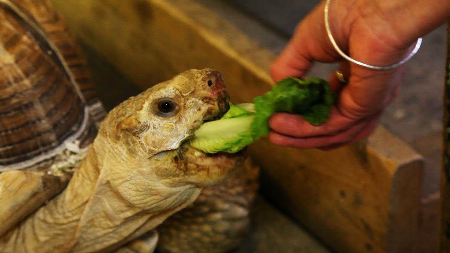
Input: Find which of the spot at pixel (1, 56) and the spot at pixel (309, 108) lies farther from the camera.
Output: the spot at pixel (1, 56)
Input: Estimate the camera's range to the romaine lettuce. Roughly is fine.
Output: 592 mm
Input: What distance separates the spot at pixel (309, 108) from the romaine lettuce at (261, 111)? Roughly is fine.
Output: 47 mm
Input: camera to the spot at pixel (379, 0) distance pls
Roughly is fine.
Output: 569 mm
Input: At what distance from the camera does the spot at pixel (350, 171) appear? Roughly is fine.
Output: 767 mm
Input: Determine the distance from the spot at pixel (1, 56) to the spot at pixel (379, 0). Roughly is fine.
Output: 406 mm
